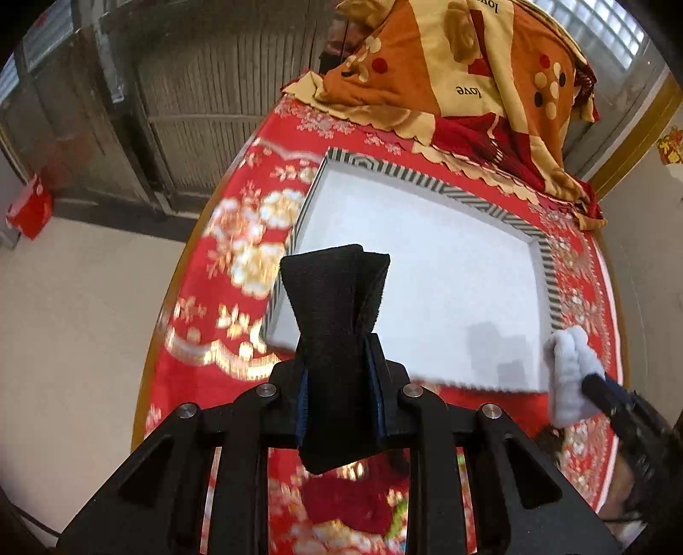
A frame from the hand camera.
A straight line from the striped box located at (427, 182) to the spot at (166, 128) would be 0.955 meters long.
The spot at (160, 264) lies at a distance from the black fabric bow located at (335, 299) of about 1.266 meters.
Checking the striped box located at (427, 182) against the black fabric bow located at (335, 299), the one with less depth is the black fabric bow.
